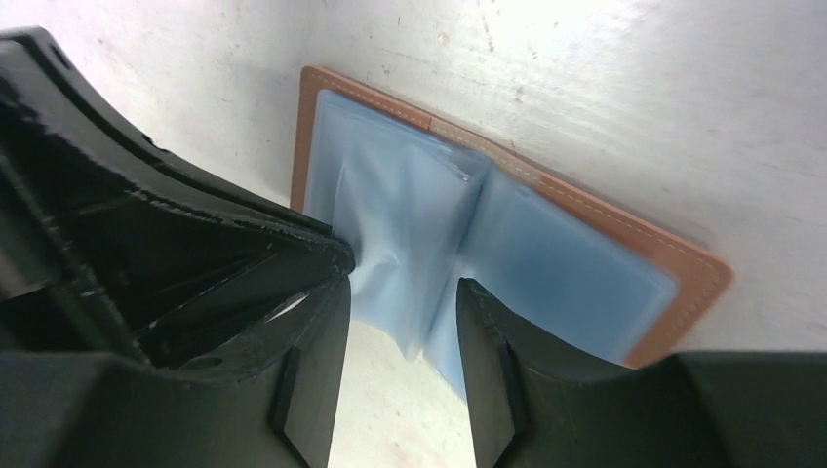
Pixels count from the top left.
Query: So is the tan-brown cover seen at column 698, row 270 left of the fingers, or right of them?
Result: For alignment with the tan-brown cover seen at column 698, row 270, the direction of travel is right.
